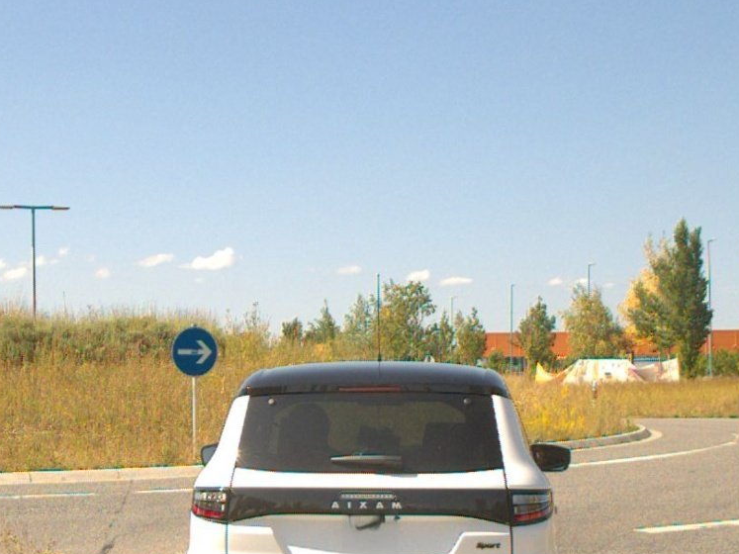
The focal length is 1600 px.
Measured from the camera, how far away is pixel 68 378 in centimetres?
2309

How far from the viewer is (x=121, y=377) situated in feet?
77.8

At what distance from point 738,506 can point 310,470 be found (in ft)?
30.5

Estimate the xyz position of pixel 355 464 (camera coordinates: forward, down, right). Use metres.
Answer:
(5.96, 0.67, -0.05)

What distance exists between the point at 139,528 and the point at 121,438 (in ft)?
17.9

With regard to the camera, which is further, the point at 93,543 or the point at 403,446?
the point at 93,543

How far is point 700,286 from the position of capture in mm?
65489

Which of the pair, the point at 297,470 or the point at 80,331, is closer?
the point at 297,470

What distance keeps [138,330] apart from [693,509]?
14027 mm

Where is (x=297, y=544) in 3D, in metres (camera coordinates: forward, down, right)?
(5.95, 0.96, -0.27)

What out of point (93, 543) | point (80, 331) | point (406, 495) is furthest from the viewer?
point (80, 331)

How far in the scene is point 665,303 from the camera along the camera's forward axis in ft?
239

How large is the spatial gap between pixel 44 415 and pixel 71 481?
4131mm

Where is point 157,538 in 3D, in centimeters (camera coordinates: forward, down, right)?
(1244, 197, -167)

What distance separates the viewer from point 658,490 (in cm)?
1592

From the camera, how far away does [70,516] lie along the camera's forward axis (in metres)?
13.9

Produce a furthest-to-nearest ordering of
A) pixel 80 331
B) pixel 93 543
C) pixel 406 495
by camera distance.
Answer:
pixel 80 331 > pixel 93 543 > pixel 406 495

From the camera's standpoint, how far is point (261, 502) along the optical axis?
5.97m

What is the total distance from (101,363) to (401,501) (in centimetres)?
1933

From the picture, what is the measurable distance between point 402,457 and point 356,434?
0.21 metres

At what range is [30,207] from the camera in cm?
5530

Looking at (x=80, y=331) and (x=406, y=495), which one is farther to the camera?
(x=80, y=331)

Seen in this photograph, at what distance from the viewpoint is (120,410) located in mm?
21191
